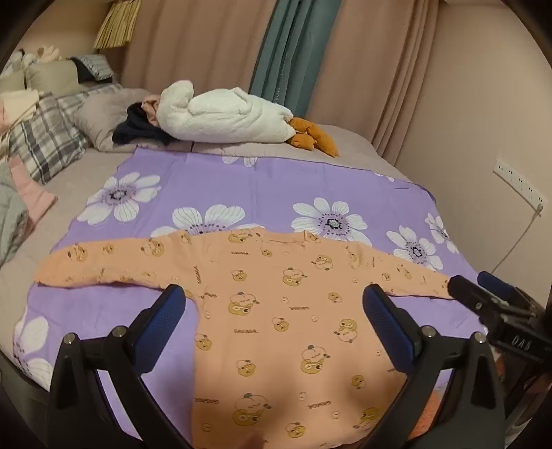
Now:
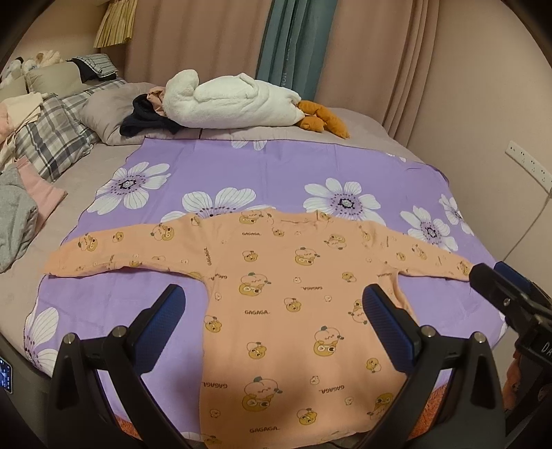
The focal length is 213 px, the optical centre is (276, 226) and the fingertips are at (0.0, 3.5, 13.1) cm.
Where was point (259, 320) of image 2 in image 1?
[248, 339]
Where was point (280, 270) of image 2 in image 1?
[268, 290]
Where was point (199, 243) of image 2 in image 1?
[189, 260]
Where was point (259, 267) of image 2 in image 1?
[248, 286]
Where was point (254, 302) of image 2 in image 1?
[243, 321]
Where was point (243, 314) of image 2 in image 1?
[232, 332]
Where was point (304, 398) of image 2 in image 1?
[292, 413]
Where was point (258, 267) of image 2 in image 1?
[247, 287]
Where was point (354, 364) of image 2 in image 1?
[340, 380]
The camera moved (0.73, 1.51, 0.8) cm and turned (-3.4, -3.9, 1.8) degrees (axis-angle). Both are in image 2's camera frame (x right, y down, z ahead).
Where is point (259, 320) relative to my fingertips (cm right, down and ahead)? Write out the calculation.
In image 1: (248, 339)
Lens distortion: too large to triangulate
Depth by eye ~ 26.8 cm
Right of the camera ~ -2.4 cm
Down from the camera ~ 12.8 cm
Offset = (right, down, depth) - fingertips = (-2.4, 12.8, 26.8) - (0.0, 3.5, 13.1) = (-2.4, 9.3, 13.7) cm
Would closing now pinch that exact spot? no
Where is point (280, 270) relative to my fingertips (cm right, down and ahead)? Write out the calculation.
In image 1: (268, 290)
Lens distortion: small
With the camera's turn undone = (268, 290) rotated by (3.4, 3.9, -1.8) degrees = (284, 276)
Disparity in y = 276 - 270 = 6 px, too small to triangulate
Depth by eye ~ 34.4 cm
Right of the camera ~ 0.6 cm
Down from the camera ~ 7.4 cm
Offset = (right, down, depth) - fingertips = (0.6, 7.4, 34.4) - (0.0, 3.5, 13.1) = (0.6, 3.9, 21.3) cm
Would closing now pinch that exact spot? no
